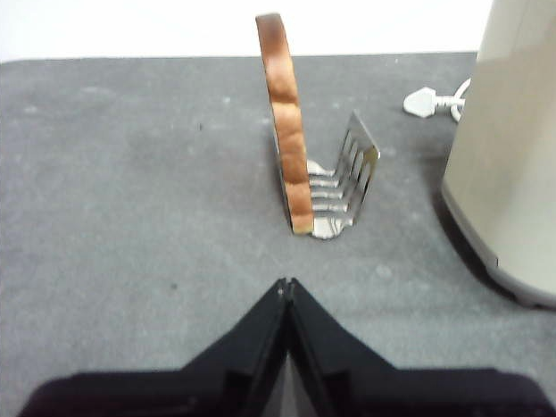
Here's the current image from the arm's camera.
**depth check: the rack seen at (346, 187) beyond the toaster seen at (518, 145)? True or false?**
True

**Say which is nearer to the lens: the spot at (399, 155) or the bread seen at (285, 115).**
The bread seen at (285, 115) is in front.

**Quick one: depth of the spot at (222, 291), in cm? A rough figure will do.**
The camera is 26 cm from the spot at (222, 291).

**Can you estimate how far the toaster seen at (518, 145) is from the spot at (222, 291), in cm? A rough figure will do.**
They're about 20 cm apart.

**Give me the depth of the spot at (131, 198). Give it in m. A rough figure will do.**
Approximately 0.35 m.

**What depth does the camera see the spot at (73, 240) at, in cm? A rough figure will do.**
Roughly 31 cm.

